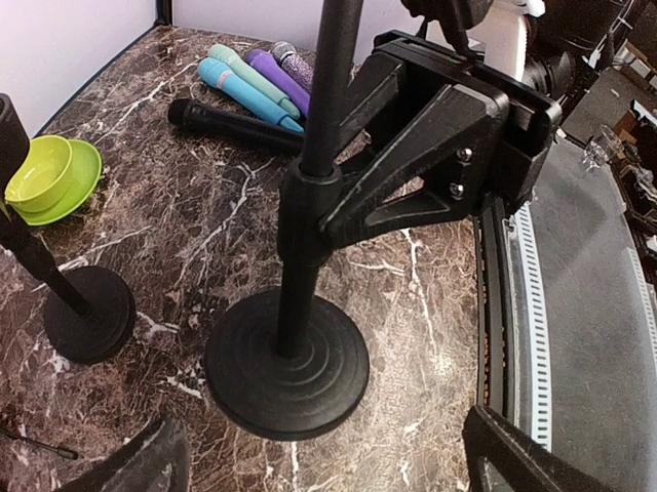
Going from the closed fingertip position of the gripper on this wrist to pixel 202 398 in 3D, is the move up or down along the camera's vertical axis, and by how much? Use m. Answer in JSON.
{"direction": "down", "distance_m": 0.091}

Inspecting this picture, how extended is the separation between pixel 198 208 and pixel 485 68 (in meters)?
0.365

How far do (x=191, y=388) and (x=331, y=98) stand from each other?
11.99 inches

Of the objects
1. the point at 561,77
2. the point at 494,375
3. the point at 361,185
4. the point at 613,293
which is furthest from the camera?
the point at 613,293

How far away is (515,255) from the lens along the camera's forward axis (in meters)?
0.481

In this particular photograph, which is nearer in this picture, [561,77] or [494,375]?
[561,77]

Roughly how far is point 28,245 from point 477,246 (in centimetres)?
52.1

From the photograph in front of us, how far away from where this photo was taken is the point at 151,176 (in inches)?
16.77

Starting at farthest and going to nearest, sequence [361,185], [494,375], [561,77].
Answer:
[494,375] → [561,77] → [361,185]

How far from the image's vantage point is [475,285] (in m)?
0.439

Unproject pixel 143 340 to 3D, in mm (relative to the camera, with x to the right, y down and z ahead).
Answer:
(-180, 95, 321)

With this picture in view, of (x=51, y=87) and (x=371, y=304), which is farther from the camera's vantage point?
(x=51, y=87)

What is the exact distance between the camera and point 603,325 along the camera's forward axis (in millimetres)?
452

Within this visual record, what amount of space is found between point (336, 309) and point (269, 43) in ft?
2.135

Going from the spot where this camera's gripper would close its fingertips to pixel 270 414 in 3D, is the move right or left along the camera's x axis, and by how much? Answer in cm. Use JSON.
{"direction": "left", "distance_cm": 3.1}

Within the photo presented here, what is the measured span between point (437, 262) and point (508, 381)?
7.16 inches

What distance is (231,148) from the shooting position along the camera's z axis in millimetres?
479

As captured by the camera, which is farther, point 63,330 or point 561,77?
point 63,330

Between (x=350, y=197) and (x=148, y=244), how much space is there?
1.084 feet

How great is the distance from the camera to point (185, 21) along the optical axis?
0.713m

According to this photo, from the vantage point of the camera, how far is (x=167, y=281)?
36.0 centimetres

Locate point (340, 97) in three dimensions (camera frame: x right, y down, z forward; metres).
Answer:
(0.006, -0.046, 0.101)

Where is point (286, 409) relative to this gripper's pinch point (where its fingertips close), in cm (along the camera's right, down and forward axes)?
(-2.2, 4.1, 10.0)

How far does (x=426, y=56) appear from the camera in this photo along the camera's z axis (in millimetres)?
134

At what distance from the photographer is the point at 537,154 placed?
0.127m

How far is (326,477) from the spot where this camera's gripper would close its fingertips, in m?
0.257

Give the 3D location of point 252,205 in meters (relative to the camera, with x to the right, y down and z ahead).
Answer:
(-0.085, -0.053, 0.434)
